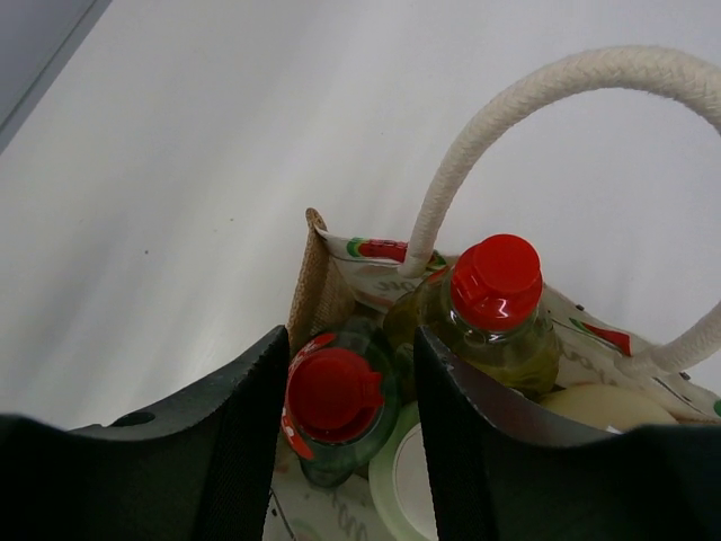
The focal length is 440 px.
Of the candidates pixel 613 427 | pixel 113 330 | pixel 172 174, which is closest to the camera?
pixel 613 427

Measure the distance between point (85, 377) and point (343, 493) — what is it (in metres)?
0.25

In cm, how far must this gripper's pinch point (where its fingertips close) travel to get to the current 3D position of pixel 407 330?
6.0

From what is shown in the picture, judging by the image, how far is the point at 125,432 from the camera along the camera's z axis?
0.07 m

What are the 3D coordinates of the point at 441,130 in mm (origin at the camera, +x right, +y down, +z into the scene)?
(72, -129, 393)

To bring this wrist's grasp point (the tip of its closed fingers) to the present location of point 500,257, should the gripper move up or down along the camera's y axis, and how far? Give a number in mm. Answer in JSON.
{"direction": "up", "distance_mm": 25}

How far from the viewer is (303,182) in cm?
39.6

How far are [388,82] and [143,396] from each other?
0.35 metres

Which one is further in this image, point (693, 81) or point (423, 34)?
point (423, 34)

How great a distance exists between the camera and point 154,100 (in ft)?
1.49

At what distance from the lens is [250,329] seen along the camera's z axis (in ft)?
1.17

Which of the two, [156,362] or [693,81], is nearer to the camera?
[693,81]

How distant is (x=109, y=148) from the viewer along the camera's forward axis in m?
0.44

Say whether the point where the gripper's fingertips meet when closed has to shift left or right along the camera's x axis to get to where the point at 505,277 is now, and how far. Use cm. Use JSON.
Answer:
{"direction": "right", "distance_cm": 4.8}

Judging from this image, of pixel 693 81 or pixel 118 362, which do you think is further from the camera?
pixel 118 362

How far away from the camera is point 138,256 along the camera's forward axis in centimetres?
39.5

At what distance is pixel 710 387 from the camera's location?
29.9cm

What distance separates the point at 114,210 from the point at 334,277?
0.960ft

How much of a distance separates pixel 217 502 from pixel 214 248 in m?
0.34

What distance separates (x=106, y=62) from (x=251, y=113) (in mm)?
198

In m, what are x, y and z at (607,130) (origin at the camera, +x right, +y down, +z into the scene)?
(0.210, -0.122, 0.370)

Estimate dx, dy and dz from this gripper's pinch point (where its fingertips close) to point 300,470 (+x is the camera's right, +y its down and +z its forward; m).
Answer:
(-0.027, 0.080, 0.074)

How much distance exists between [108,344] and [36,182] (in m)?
0.20

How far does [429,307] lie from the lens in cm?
17.9

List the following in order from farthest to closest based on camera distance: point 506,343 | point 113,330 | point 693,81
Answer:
point 113,330 → point 506,343 → point 693,81

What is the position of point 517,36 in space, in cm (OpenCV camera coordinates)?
(14.9, -22.5, 41.4)

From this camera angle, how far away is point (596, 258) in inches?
13.31
